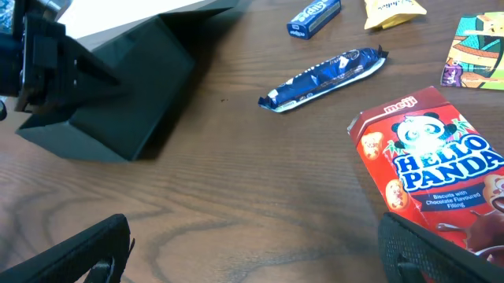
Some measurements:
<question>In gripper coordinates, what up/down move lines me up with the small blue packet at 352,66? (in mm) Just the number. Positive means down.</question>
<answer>-30</answer>
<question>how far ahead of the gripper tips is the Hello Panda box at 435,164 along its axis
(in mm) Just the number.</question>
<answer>72</answer>
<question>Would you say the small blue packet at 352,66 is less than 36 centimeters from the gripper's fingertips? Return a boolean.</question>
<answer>True</answer>
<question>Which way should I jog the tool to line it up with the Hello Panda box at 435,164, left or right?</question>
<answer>right</answer>
